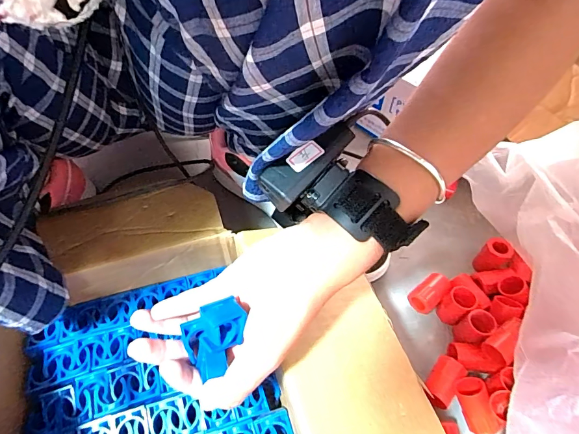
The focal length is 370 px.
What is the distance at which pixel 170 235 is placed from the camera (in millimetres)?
313

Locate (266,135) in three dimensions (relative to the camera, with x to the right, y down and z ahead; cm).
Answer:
(-1.9, -6.3, 28.7)

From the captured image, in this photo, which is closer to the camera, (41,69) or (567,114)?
(41,69)

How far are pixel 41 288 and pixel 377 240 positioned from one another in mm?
227

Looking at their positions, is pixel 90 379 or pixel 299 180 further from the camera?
pixel 90 379

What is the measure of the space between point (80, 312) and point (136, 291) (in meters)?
0.05

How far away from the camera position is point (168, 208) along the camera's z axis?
0.34 m

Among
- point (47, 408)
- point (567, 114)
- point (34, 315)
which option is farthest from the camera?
point (567, 114)

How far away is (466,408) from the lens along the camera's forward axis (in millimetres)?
308

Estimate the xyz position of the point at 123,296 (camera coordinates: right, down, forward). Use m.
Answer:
(-0.150, 0.072, 0.328)

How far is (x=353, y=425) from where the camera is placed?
0.24m

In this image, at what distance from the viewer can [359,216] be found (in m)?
0.22

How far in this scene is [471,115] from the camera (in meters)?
0.22

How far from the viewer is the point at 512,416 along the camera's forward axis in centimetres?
26.0

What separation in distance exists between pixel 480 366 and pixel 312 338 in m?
0.17

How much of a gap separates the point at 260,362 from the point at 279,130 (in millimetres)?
161

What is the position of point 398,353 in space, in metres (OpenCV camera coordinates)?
(0.081, 0.103, 0.288)

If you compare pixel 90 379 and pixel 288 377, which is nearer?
pixel 288 377

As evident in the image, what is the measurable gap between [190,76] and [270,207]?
0.559 feet

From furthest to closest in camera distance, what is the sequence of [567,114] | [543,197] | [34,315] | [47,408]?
[567,114]
[543,197]
[47,408]
[34,315]

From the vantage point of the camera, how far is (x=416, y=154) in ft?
0.73

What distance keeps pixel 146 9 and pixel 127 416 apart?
27.8cm

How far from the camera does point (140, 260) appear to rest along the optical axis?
0.31m
